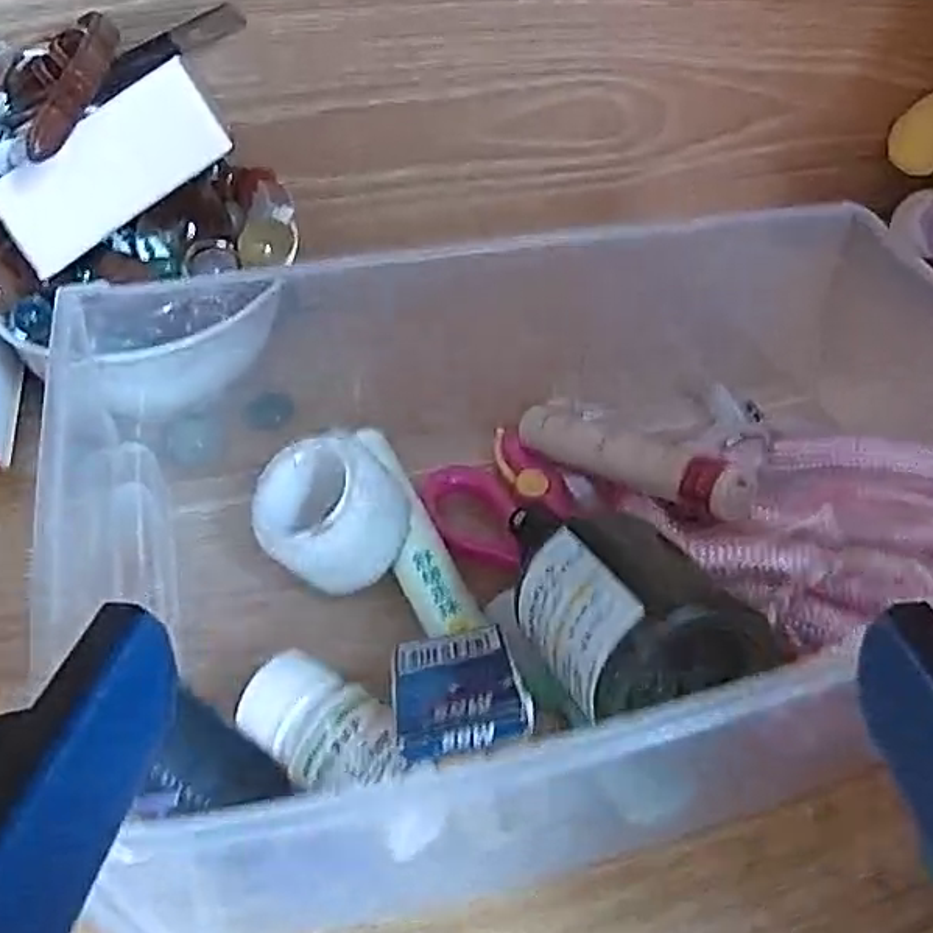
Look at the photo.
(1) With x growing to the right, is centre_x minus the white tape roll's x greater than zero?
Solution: yes
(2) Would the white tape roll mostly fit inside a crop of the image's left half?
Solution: yes
